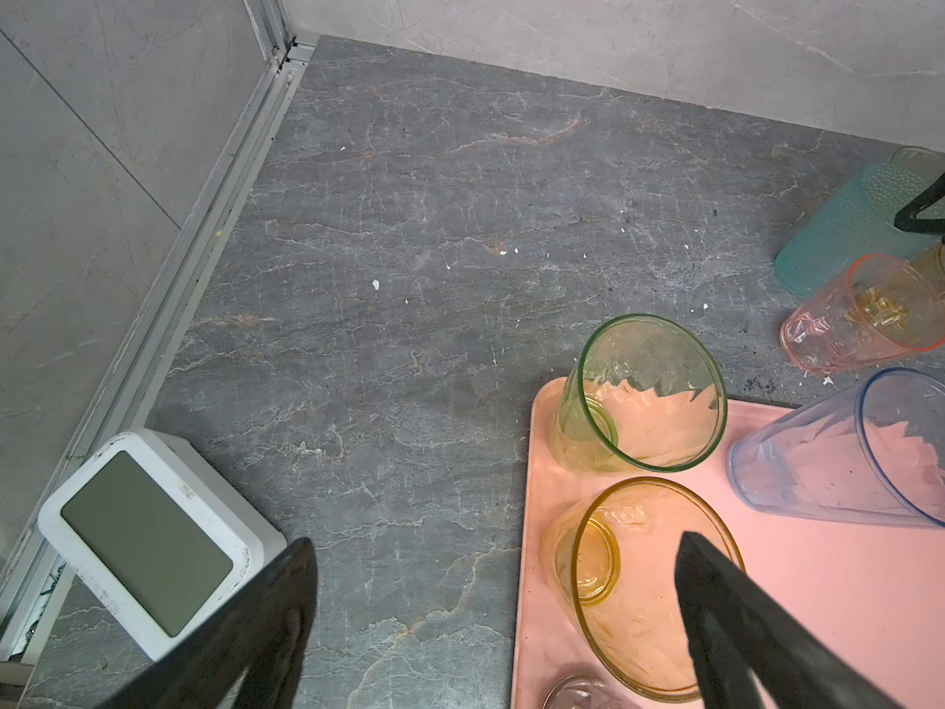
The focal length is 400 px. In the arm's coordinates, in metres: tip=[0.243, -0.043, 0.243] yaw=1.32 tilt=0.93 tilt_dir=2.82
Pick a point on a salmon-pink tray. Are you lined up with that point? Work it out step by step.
Salmon-pink tray: at (887, 592)
Going straight down, the gripper lands at: (466, 551)
Offset right in the image ≈ 0.340 m
Offset up in the image ≈ -0.033 m
Image right, in the arm's axes = (cos(yaw), sin(yaw)) = (cos(1.32), sin(1.32)) = (0.248, 0.969)
Image up, in the arm's axes = (-sin(yaw), cos(yaw)) = (-0.969, 0.248)
Move = offset right × image right + offset up × image up = 0.340 × (0.248, 0.969) + (-0.033) × (-0.969, 0.248) = (0.116, 0.321) m
Target = tip + move = (0.243, -0.043) + (0.116, 0.321) = (0.359, 0.278) m
Length of the move = √(0.116² + 0.321²) = 0.341 m
Lined up (within 0.02 m)? 0.341 ≥ 0.02, so no
